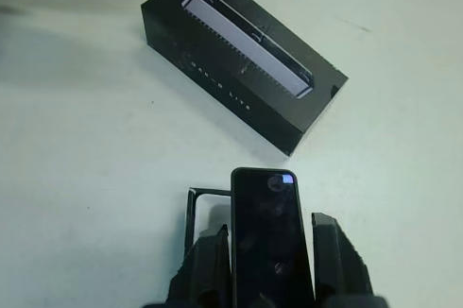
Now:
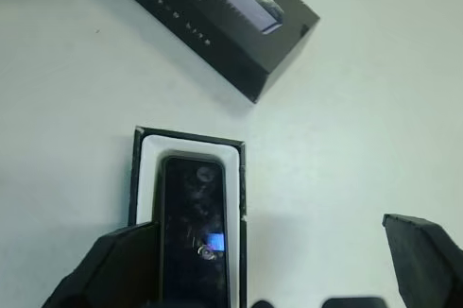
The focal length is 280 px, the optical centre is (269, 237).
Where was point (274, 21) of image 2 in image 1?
[306, 86]
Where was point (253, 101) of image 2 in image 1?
[288, 155]
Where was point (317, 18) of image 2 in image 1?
[346, 78]
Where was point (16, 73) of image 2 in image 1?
[84, 142]
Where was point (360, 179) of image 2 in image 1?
[393, 221]
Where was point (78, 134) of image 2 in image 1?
[136, 193]
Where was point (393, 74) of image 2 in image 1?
[419, 119]
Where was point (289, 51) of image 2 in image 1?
[321, 111]
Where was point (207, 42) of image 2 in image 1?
[247, 107]
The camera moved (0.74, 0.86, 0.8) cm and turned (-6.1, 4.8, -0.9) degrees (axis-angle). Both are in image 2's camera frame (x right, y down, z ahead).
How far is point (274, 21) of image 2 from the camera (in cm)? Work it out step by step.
Match in image 1: (306, 86)
Lens distortion: small
With the camera's turn undone = (306, 86) rotated by (6.1, -4.8, 0.9) degrees = (287, 47)
Shift in y = 47 - 21 = 26 px
Pixels from centre = 47 - 237 = -190 px
Depth = (focal length * move down - pixels from centre * move ahead) / shift = (280 * 0.86 - (-190) * 0.8) / 26 = (240.8 - (-152)) / 26 = 392.8 / 26 = 15.1 cm
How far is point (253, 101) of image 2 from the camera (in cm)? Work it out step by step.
Match in image 1: (288, 155)
Lens distortion: small
With the camera's turn undone = (288, 155) rotated by (6.1, -4.8, 0.9) degrees = (266, 122)
Shift in y = 122 - 101 = 21 px
Pixels from centre = 122 - 237 = -115 px
Depth = (focal length * move down - pixels from centre * move ahead) / shift = (280 * 0.86 - (-115) * 0.8) / 21 = (240.8 - (-92)) / 21 = 332.8 / 21 = 15.8 cm
